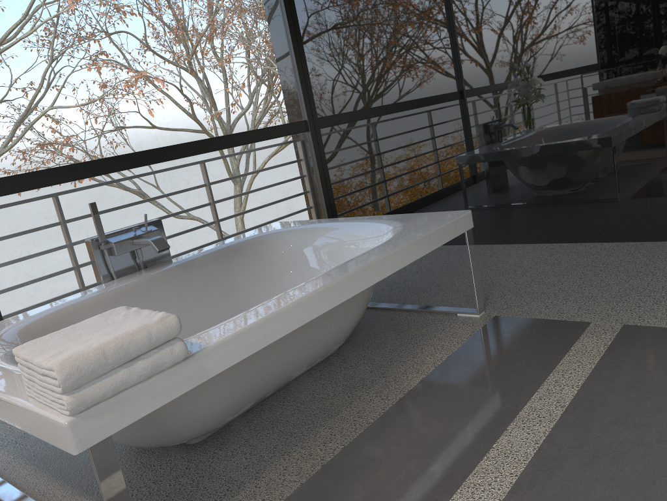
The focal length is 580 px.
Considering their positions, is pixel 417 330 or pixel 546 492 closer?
pixel 546 492

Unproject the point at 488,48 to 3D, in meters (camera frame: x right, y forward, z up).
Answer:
(0.96, 3.60, 1.22)

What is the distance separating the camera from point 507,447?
1.70 m

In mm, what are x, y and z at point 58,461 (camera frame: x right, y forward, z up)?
(-1034, 2169, -813)

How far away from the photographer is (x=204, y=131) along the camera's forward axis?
670 inches

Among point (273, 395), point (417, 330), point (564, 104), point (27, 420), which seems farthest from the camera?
point (564, 104)

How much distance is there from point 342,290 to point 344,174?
273cm

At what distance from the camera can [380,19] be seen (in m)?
4.02

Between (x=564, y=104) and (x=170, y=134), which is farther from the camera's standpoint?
(x=170, y=134)

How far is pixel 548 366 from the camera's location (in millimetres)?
2123

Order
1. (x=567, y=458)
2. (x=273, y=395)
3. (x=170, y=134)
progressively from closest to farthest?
(x=567, y=458) < (x=273, y=395) < (x=170, y=134)

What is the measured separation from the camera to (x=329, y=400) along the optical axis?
221cm

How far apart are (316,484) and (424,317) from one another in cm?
131

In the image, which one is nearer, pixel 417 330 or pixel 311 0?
pixel 417 330

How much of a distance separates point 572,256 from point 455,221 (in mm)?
1173

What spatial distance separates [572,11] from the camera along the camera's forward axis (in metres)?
3.24

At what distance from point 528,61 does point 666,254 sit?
4.45 ft

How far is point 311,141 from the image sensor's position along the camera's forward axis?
4.65 m

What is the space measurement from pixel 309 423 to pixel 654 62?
8.53 ft

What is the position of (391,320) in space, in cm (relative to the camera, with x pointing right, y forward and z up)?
(29, 292, -38)

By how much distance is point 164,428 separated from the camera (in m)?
1.88

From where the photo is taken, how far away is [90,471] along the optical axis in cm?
205

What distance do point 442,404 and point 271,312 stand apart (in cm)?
72
